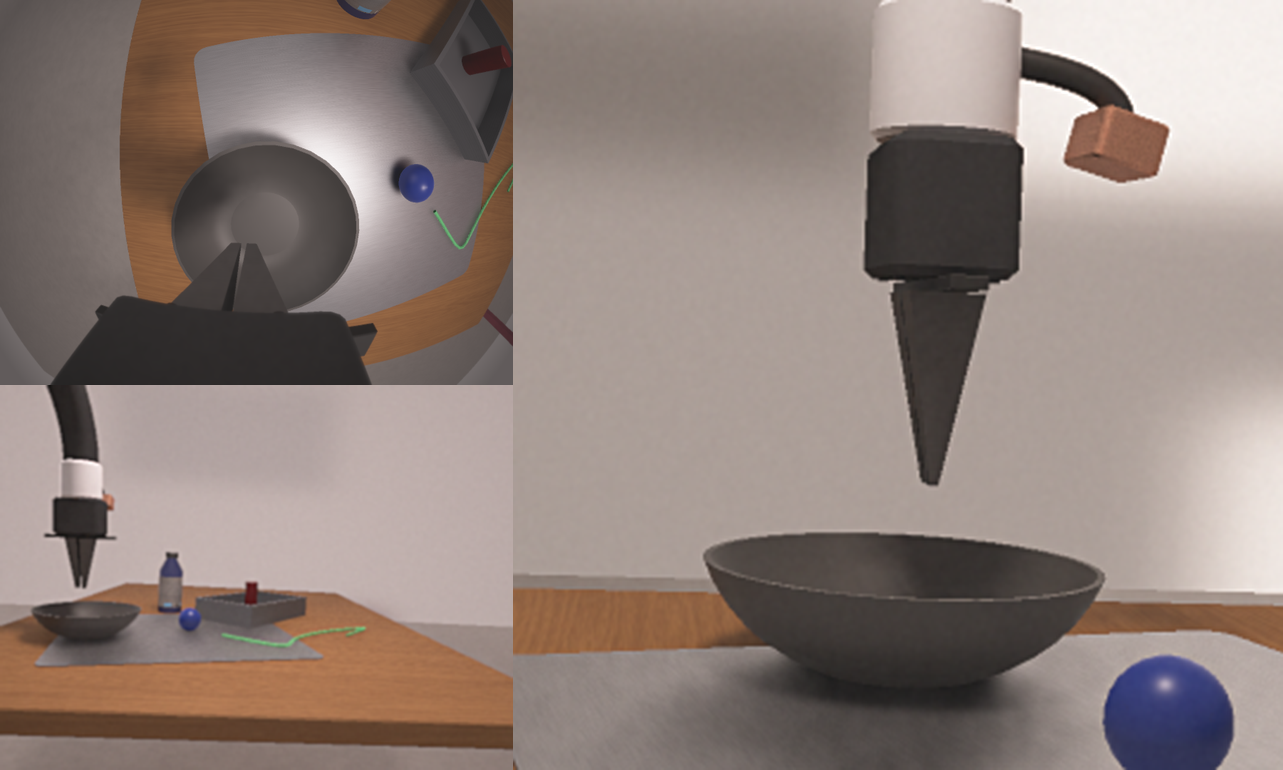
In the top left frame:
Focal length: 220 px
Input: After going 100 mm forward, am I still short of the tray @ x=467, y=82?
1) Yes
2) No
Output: 2
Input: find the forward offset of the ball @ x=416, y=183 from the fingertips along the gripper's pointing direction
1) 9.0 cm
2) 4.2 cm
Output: 2
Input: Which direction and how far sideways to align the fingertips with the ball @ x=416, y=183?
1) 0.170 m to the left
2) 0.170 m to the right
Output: 2
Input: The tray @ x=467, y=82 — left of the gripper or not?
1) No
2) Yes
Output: 1
